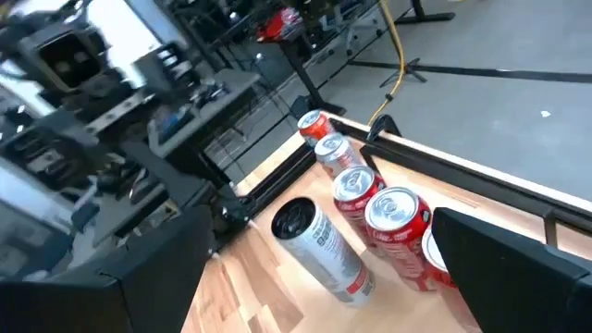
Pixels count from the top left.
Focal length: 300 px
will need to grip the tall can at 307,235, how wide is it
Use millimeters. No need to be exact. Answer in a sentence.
The breadth of the tall can at 307,235 is about 52 millimetres.

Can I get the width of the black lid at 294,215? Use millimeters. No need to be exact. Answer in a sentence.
To fit around the black lid at 294,215, the fingers should spread 53 millimetres.

